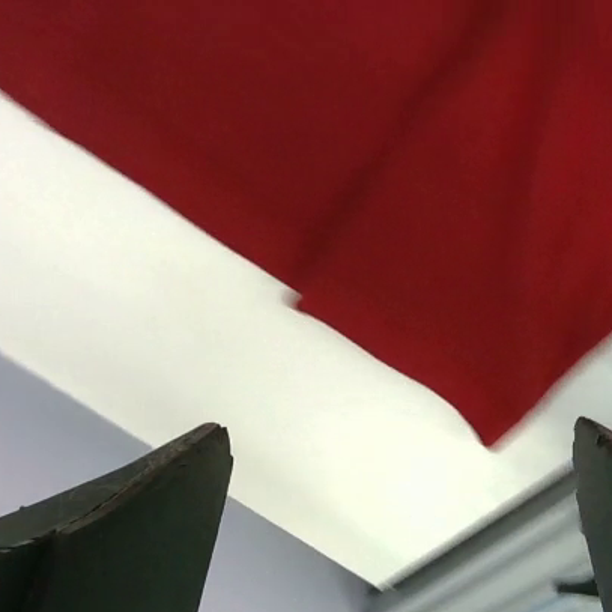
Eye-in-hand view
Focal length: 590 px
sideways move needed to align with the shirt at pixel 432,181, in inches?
right: 0.5 in
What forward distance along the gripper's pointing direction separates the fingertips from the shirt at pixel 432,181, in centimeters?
~13.3 cm
